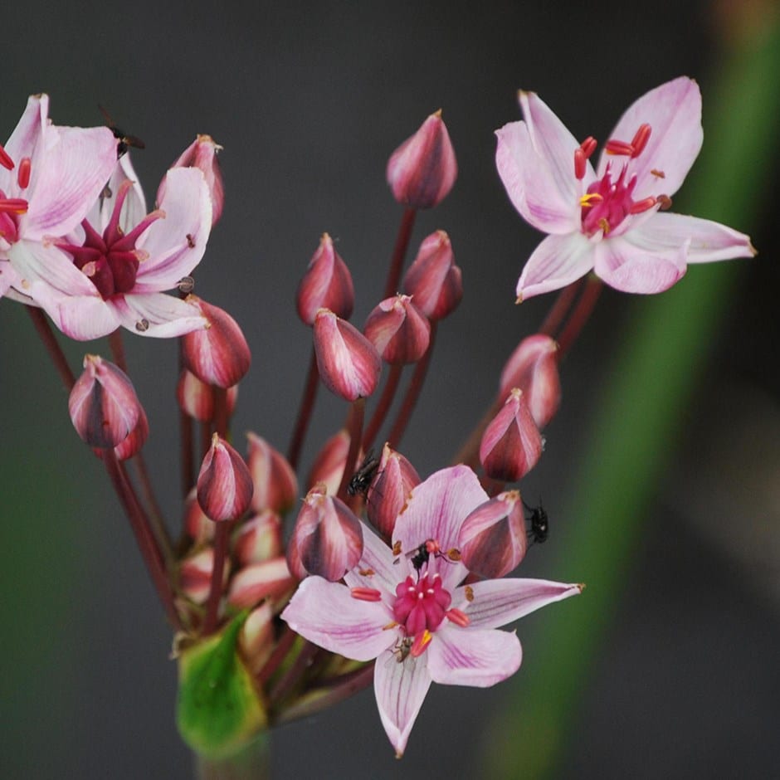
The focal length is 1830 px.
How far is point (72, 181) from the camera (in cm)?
15.4
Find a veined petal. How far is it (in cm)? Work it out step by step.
Location: (694, 233)
Edge pixels: (631, 230), (754, 250)
Size in pixels = √((754 − 631)² + (250 − 230)²) = 125 px
Physical size ≈ 1.1 cm
Depth = focal length × physical size / size in pixels = 1830 × 1.1 / 125 = 16.1 cm
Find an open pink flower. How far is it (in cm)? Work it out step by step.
Location: (421, 605)
Edge pixels: (356, 660), (485, 500)
Size in pixels = √((485 − 356)² + (660 − 500)²) = 206 px
Physical size ≈ 1.7 cm
Depth = focal length × physical size / size in pixels = 1830 × 1.7 / 206 = 15.1 cm
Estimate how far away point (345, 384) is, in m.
0.153
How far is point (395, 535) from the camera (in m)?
0.153
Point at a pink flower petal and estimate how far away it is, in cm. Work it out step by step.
Location: (509, 600)
Edge pixels: (436, 633), (581, 587)
Size in pixels = √((581 − 436)² + (633 − 587)²) = 152 px
Physical size ≈ 1.3 cm
Depth = focal length × physical size / size in pixels = 1830 × 1.3 / 152 = 15.7 cm
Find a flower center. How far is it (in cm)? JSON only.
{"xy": [111, 251], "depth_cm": 15.9}
